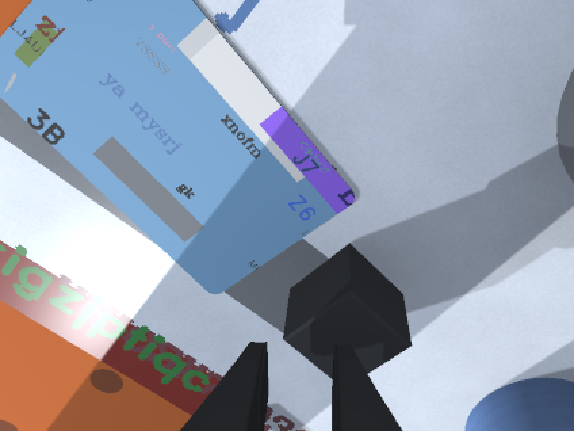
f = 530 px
What distance separates the card at column 165, row 122 from the camera?
~135mm

What distance separates the cube at column 347, row 313 from the camera?
~130mm

What distance separates the spot at pixel column 540, row 180 from the camera?
~134mm

What distance separates the spot at pixel column 290, row 259 from the camera?
~152mm

What distance separates the spot at pixel column 469, row 124 from the camera?
~129mm

What distance separates the spot at pixel column 466, row 180 from the camera?
~136mm

